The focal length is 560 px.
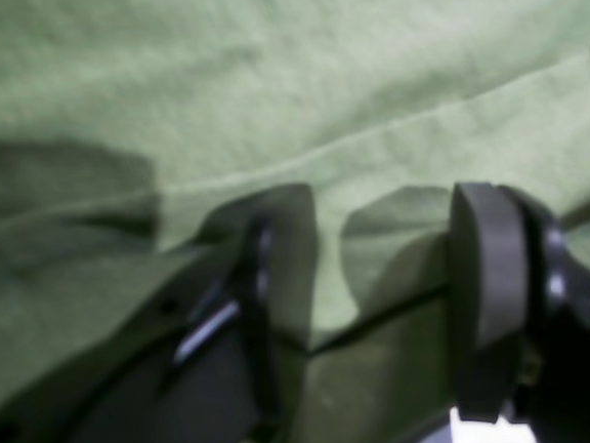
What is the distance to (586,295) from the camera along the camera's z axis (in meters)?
0.079

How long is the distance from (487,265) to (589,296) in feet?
0.054

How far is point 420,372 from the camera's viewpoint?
0.356ft

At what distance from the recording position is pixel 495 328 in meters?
0.083

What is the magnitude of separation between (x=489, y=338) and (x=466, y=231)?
0.071 ft

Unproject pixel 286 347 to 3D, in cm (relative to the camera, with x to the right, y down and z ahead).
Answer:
(-0.1, 2.3, 10.2)

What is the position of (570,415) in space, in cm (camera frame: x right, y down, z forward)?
(4.1, 2.9, 7.6)

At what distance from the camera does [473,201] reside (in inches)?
3.73

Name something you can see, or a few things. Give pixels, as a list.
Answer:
- T-shirt [244,13]

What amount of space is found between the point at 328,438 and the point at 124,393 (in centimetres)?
4.8

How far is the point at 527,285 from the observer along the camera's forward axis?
8.4 cm

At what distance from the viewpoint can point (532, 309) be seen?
8.2 cm

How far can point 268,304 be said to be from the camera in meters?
0.095

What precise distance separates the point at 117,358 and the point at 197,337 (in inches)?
0.44

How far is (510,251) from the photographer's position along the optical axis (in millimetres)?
85
